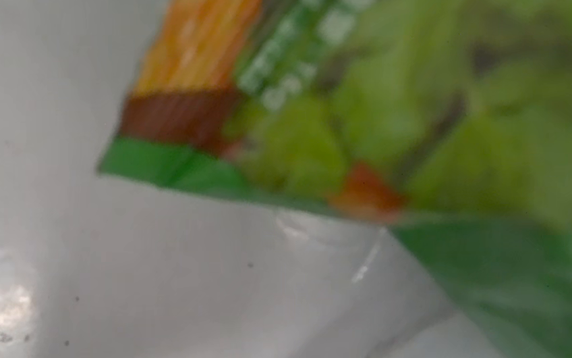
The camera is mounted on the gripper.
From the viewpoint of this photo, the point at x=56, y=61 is 60 millimetres away.
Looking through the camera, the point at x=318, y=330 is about 89 millimetres away.
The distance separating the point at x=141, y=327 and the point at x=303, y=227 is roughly 34 millimetres.
